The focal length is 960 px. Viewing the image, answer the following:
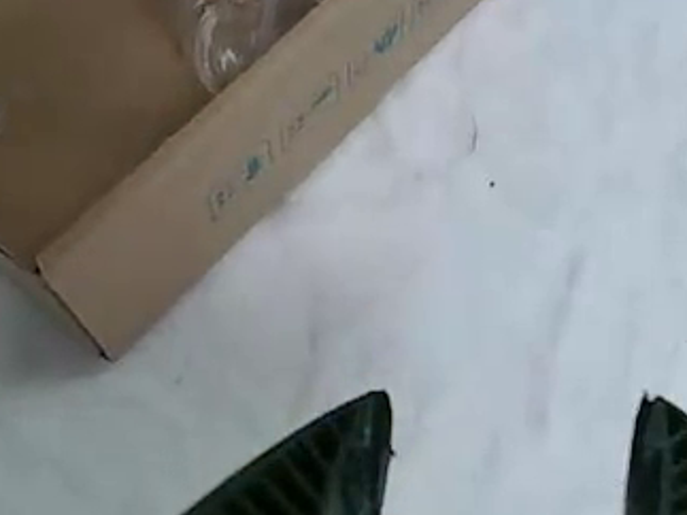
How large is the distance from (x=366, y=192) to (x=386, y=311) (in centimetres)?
3.2

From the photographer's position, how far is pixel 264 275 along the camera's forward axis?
237 mm

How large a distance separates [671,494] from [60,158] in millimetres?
182

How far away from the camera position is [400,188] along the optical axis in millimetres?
245

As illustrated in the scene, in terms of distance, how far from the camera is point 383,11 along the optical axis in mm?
215

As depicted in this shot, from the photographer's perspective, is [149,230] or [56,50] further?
[56,50]

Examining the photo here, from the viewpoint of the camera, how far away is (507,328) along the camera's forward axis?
23.0 centimetres

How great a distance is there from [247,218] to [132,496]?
68 mm

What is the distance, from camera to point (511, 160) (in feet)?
0.81

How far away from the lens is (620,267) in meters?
0.23

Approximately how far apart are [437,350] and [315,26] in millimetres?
80

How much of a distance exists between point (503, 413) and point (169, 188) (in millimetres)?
92

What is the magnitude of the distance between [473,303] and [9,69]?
0.434 feet

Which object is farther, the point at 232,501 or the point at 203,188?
the point at 203,188

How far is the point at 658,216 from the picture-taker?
0.24 m

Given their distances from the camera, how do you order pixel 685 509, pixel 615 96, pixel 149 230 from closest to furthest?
pixel 685 509, pixel 149 230, pixel 615 96

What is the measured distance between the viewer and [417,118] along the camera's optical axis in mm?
253

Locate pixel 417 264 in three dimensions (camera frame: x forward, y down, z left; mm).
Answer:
(237, 2, -18)

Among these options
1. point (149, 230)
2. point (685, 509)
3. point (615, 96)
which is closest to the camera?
point (685, 509)

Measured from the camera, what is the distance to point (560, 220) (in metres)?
0.24

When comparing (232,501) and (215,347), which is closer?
(232,501)

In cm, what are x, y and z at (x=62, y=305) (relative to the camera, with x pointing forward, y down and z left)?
(19.1, 0.9, 5.3)

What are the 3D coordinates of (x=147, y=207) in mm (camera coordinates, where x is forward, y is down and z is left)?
(188, -9, 37)
